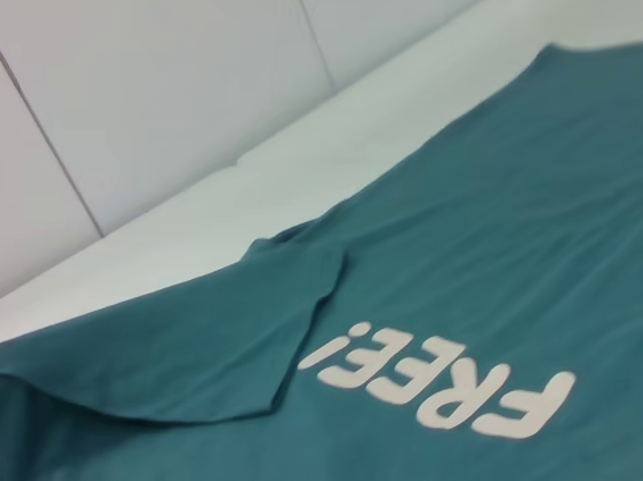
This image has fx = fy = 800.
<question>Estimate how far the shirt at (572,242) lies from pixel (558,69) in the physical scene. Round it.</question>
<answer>37 centimeters</answer>
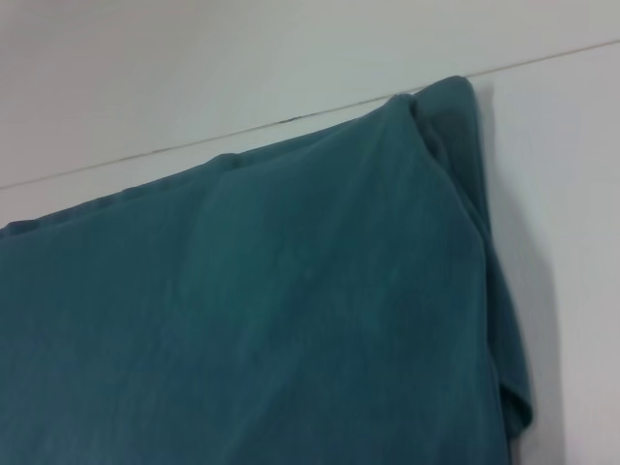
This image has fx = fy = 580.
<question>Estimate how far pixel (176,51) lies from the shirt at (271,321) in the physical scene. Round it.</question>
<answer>33 centimeters</answer>
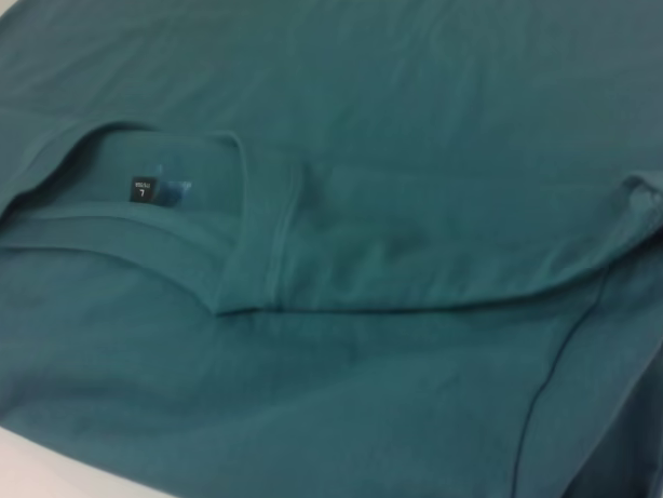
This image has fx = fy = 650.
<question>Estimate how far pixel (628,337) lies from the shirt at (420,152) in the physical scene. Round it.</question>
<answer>14 centimeters</answer>
